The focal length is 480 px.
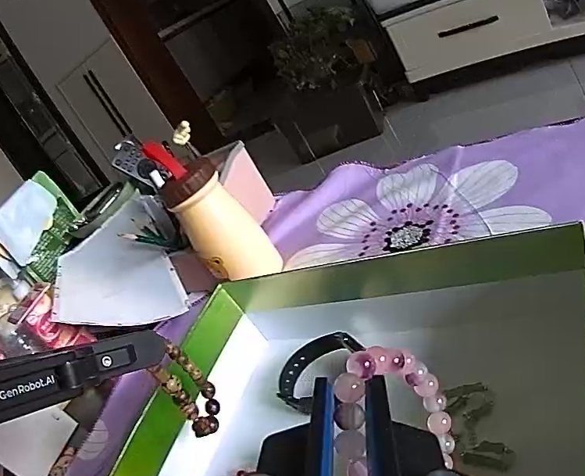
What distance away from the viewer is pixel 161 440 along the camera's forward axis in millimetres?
309

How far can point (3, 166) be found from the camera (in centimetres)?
342.2

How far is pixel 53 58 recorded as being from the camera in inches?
104.29

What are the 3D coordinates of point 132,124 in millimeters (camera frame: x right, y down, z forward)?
(-1000, -702, 2814)

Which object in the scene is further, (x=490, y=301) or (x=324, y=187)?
(x=324, y=187)

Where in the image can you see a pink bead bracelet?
(412, 375)

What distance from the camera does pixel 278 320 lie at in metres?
0.387

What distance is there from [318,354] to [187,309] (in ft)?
0.610

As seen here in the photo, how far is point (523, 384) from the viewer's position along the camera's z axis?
249 millimetres

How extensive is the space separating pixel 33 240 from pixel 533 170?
0.653 metres

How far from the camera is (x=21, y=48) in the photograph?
267.4 cm

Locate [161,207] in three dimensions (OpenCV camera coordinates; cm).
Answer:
(-15.7, -3.7, 56.0)

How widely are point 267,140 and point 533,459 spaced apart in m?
2.399

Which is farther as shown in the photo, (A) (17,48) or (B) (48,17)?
(A) (17,48)

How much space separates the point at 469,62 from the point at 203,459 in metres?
1.727

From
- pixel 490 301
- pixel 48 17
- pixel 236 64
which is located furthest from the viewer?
pixel 236 64

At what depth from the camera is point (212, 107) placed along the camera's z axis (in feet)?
10.420

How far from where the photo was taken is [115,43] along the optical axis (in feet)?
8.080
